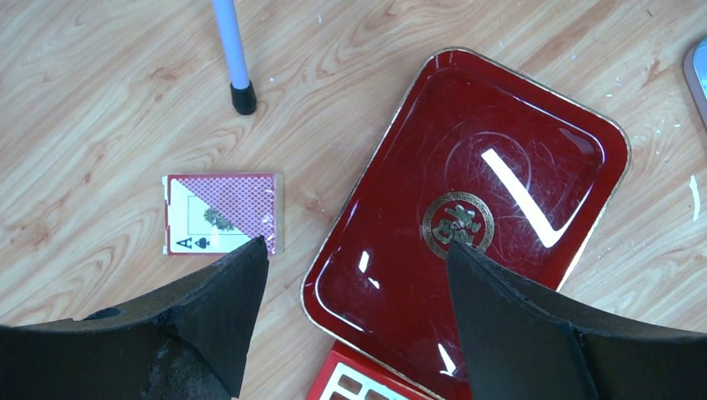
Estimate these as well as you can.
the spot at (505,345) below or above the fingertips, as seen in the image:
Below
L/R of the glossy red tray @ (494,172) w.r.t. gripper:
Right
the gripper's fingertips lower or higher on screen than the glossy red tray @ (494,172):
Lower
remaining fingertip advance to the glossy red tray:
116 millimeters
